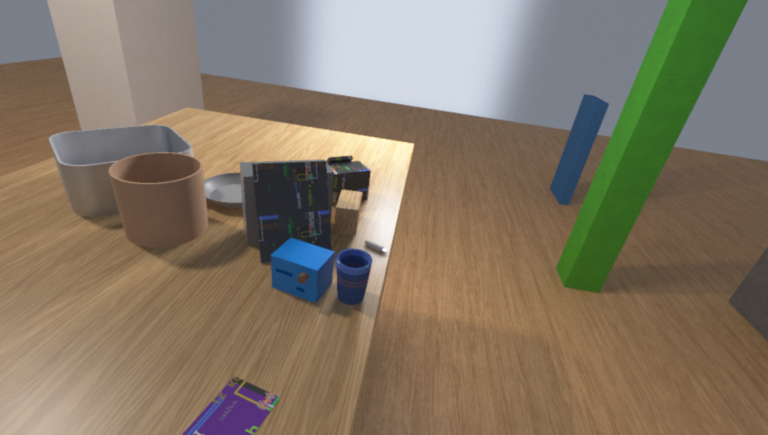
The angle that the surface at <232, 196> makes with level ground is 0°.
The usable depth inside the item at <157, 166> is 9.5 cm.
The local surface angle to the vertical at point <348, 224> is 0°.
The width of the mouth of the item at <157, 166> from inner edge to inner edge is 11.1 cm.
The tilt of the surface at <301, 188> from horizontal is 68°.
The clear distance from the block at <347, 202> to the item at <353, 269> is 12.9 cm.
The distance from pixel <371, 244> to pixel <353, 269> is 15.5 cm.
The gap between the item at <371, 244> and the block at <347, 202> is 2.6 cm.
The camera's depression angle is 29°.
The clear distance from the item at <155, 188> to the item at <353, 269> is 23.8 cm.
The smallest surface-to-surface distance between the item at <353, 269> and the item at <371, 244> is 9.6 cm.
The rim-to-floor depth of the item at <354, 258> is 5.5 cm.
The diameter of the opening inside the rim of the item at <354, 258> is 3.9 cm.
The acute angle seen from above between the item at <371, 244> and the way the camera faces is 59°.
